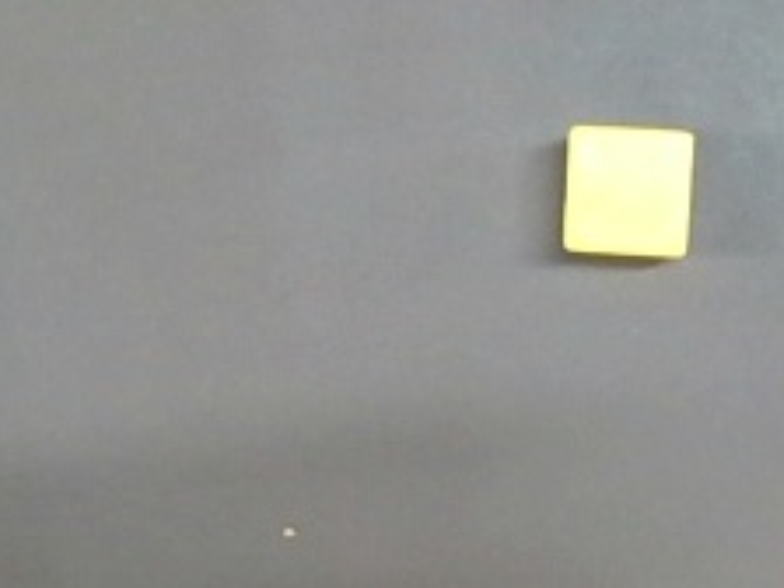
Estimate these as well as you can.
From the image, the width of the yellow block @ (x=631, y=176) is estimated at 49 millimeters.
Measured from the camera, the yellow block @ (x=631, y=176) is 546 millimeters away.
